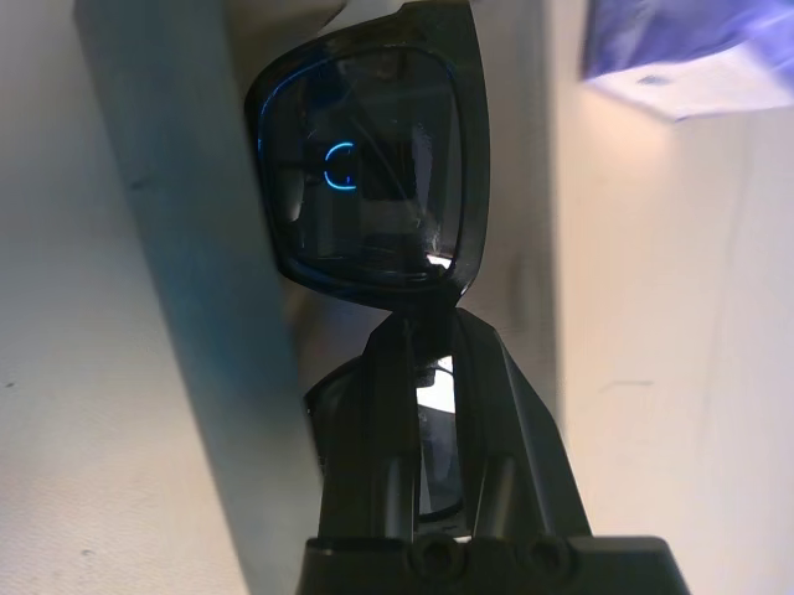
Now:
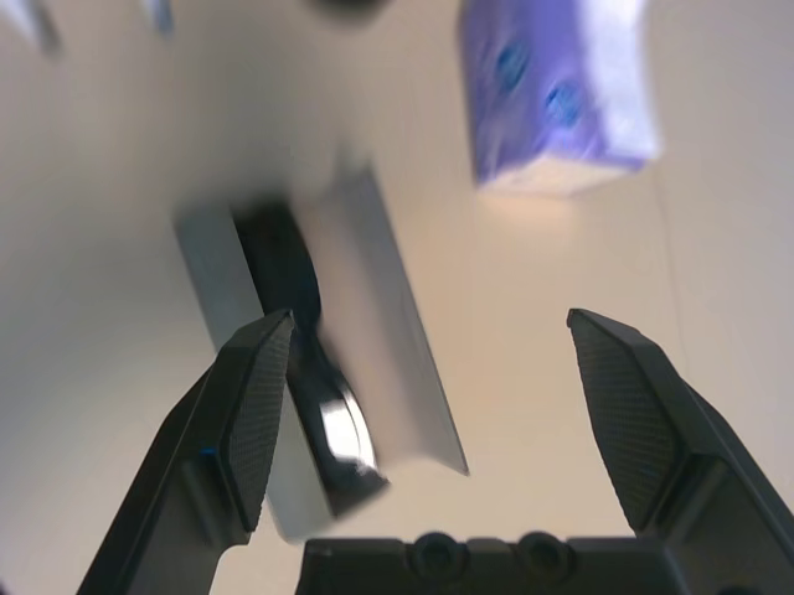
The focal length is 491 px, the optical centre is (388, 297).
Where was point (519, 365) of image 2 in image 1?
[578, 342]
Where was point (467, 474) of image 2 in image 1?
hidden
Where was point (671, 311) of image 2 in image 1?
[725, 285]
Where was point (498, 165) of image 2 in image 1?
[630, 54]
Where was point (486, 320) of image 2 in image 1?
[557, 281]
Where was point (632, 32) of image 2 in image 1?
out of view
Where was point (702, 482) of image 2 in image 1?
on the gripper
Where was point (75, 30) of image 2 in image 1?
out of view
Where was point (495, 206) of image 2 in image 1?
[596, 118]
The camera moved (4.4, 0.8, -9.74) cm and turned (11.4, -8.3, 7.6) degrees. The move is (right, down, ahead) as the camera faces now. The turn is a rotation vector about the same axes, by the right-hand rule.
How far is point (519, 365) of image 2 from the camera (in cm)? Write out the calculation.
In image 1: (578, 342)
Lens distortion: small
With the camera's turn undone = (578, 342) rotated by (-11.4, 8.3, -7.6) degrees = (686, 417)
Parallax in x = 686 - 519 = 167 px
Pixels from centre = 686 - 388 = 298 px
Depth = (focal length × move right - pixels from centre × move ahead) / parallax = (491 × 4.4 - 298 × (-9.74)) / 167 = (2160.4 - (-2902.52)) / 167 = 5062.92 / 167 = 30.3 cm
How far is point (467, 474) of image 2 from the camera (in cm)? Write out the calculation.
In image 1: hidden, so can't triangulate
Estimated depth ≈ 27.8 cm
